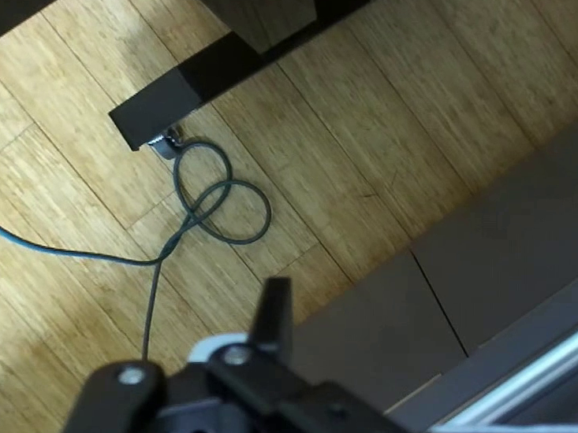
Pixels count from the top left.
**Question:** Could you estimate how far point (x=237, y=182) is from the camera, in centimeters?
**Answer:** 105.5 cm.

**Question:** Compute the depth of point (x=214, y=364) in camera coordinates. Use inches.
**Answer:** 4.4 in.

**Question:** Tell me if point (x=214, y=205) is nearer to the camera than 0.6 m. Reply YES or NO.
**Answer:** NO.

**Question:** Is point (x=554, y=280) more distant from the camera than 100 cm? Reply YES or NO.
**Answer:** NO.

